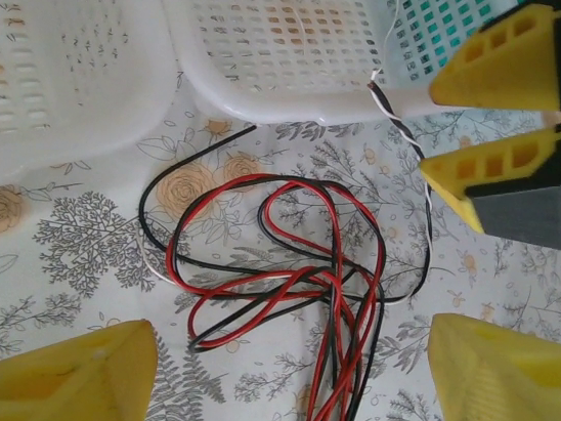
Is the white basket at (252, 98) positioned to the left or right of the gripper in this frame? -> left
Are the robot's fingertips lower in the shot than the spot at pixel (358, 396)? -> no
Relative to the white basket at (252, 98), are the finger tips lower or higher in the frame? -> lower
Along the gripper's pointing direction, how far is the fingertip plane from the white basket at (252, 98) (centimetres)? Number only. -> 10.8
